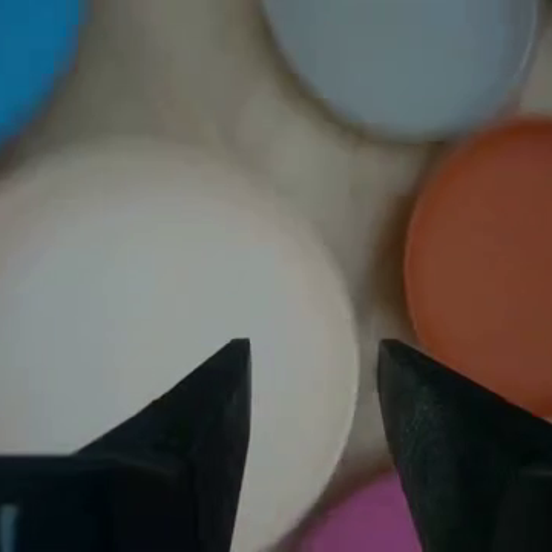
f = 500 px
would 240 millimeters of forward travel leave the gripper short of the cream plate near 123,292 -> No
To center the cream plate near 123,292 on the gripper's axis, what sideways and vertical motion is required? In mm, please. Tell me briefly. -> Go 88 millimeters to the left and 34 millimeters down.
